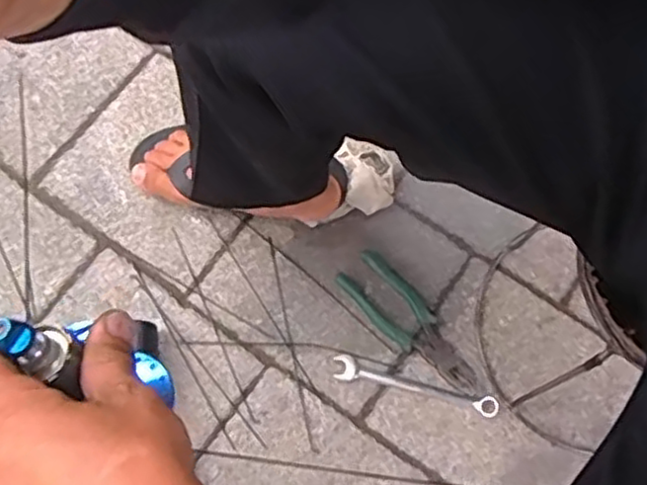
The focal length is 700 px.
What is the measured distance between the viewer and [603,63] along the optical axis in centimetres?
39.2

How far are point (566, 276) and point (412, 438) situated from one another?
0.269 m

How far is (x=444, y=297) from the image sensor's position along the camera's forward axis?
2.759 ft

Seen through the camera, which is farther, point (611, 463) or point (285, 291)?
point (285, 291)

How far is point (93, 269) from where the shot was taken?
84.4 centimetres

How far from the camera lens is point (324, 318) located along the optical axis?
2.737 ft

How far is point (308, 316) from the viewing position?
0.836 metres

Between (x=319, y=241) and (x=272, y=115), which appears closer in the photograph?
(x=272, y=115)

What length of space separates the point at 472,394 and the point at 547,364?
96 millimetres

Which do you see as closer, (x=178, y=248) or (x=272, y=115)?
(x=272, y=115)

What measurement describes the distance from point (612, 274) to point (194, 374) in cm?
48.7

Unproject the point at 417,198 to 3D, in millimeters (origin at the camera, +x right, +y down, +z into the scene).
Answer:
(119, -56, 891)

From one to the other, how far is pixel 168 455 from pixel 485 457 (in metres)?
0.557

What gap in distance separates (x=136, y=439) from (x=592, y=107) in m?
0.312

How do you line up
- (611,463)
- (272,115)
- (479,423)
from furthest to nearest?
1. (479,423)
2. (272,115)
3. (611,463)

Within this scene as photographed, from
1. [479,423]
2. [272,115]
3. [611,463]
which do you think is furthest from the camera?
[479,423]

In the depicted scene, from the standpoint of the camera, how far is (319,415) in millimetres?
798

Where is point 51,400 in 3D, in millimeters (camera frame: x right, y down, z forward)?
(-120, 70, 311)

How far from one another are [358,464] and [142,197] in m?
0.419

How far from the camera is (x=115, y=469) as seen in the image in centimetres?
29.2

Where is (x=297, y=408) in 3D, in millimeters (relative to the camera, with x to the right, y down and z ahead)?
(-29, 189, 800)

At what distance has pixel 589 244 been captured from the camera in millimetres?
505

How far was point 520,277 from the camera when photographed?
0.846m
